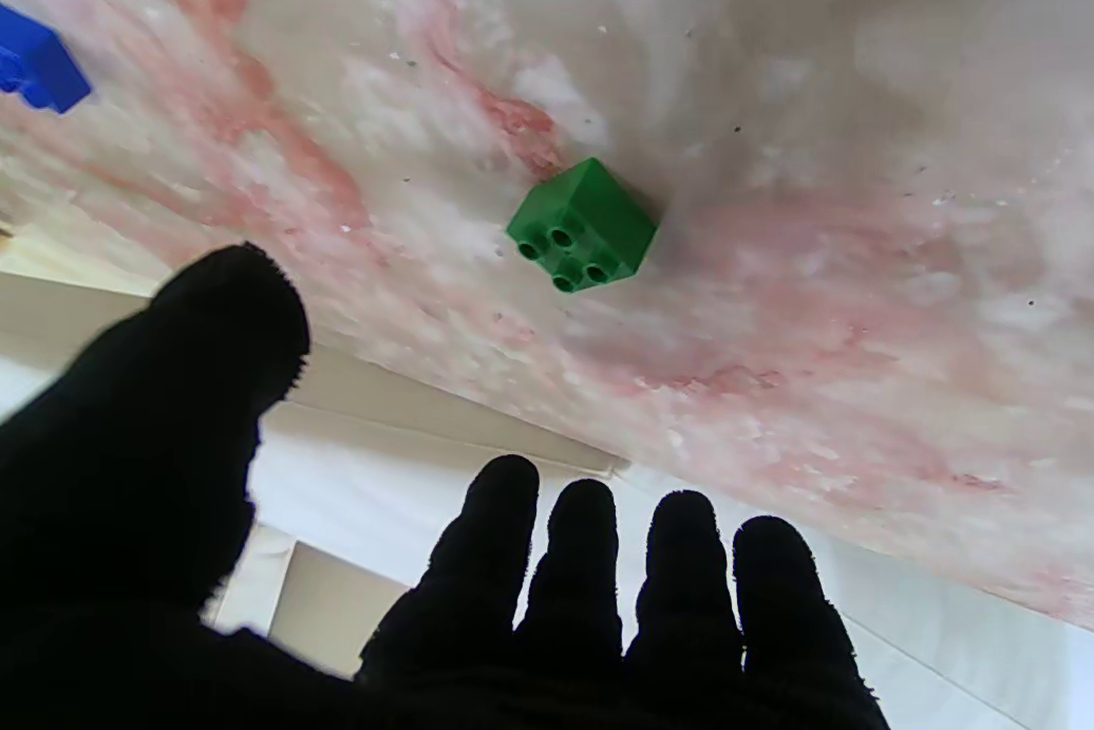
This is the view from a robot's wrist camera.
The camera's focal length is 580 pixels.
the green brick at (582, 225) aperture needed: 45mm
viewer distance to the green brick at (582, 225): 179mm
